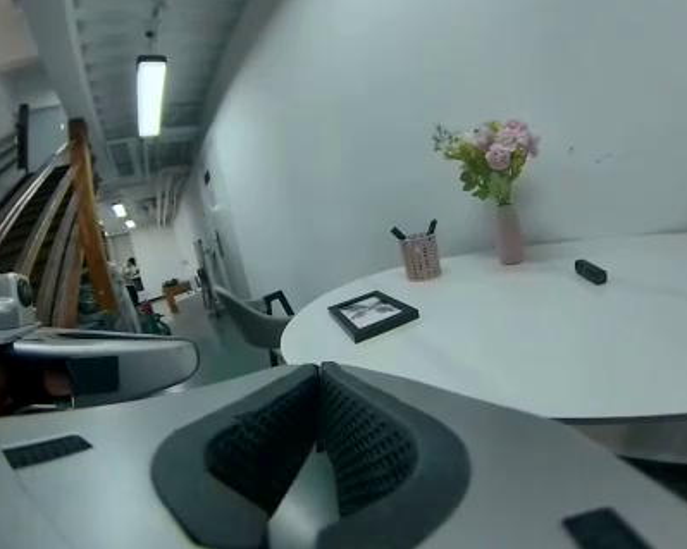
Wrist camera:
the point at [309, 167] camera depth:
127 cm
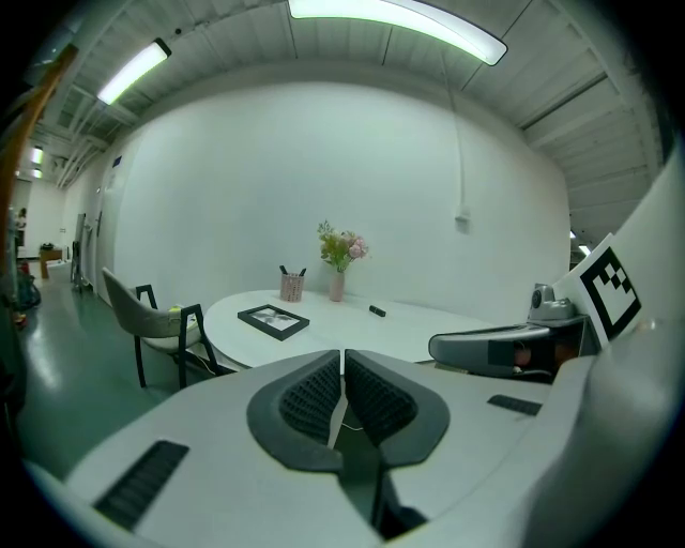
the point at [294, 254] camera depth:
87 cm
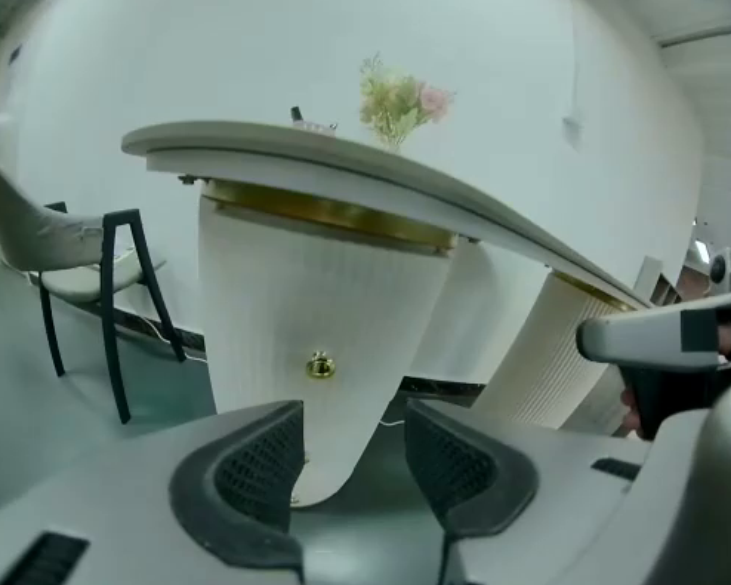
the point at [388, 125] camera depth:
48 cm
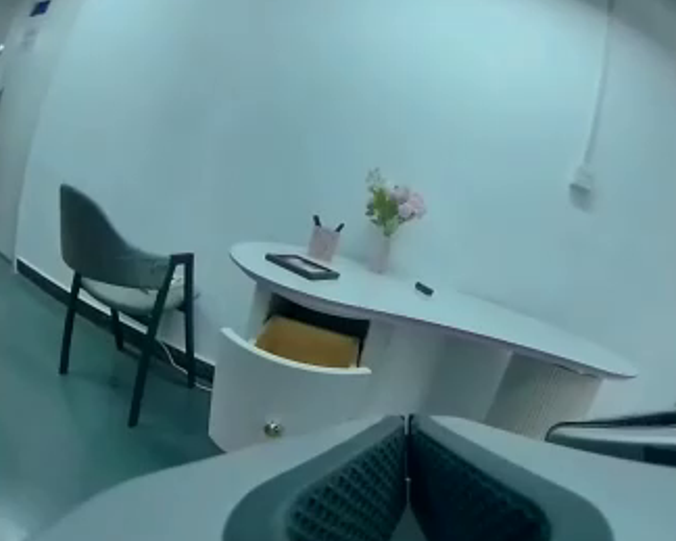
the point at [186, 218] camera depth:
144 cm
